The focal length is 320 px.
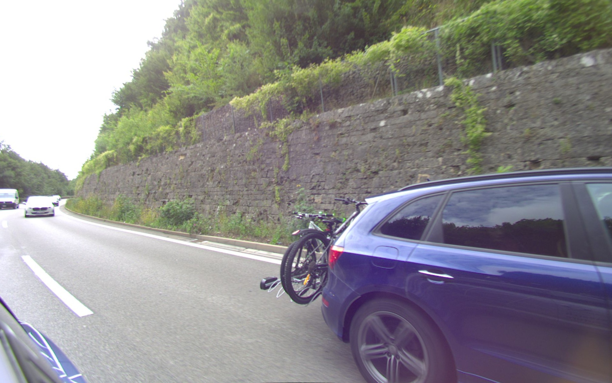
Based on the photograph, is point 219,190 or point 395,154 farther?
point 219,190

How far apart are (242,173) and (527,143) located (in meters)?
8.75

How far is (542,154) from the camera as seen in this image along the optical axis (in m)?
5.69

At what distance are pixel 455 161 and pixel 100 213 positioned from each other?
21459mm

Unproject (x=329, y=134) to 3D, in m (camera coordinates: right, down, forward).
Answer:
(0.84, -1.60, 9.33)

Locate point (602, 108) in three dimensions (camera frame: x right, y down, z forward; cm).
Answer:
(504, -133, 532)

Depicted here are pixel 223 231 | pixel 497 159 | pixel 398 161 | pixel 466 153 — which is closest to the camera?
pixel 497 159

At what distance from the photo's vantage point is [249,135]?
12.1m

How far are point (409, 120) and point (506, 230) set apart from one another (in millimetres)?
6159

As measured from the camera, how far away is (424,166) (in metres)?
7.11

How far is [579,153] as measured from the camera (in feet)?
17.6

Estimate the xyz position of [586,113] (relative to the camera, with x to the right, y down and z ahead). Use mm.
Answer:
(4876, -1272, 5440)

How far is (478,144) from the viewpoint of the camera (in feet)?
21.1

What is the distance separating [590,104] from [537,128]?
793 millimetres

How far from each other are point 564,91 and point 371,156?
3.91m

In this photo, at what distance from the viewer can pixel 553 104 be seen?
580cm

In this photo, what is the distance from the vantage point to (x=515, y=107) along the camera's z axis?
6.20m

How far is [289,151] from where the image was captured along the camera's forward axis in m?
10.3

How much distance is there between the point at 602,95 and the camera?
211 inches

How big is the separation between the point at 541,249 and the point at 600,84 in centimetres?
565

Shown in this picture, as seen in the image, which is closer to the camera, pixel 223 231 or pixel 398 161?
pixel 398 161

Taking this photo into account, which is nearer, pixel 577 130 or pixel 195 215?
pixel 577 130

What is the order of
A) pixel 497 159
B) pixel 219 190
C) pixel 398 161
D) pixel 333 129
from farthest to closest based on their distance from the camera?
1. pixel 219 190
2. pixel 333 129
3. pixel 398 161
4. pixel 497 159
